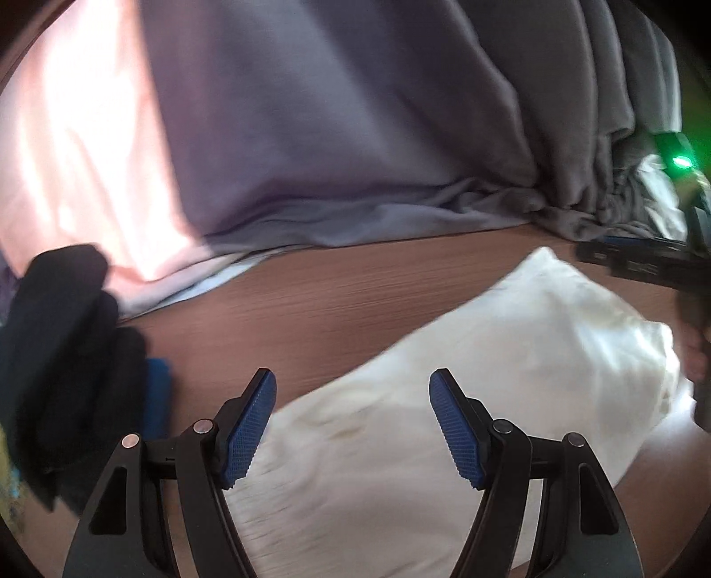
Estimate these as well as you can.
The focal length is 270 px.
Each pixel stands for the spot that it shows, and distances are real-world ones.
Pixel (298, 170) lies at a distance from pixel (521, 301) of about 11 inches.
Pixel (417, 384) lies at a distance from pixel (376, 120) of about 10 inches.
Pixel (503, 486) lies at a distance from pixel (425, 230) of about 13 inches.
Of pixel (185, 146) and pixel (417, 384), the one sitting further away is pixel (185, 146).
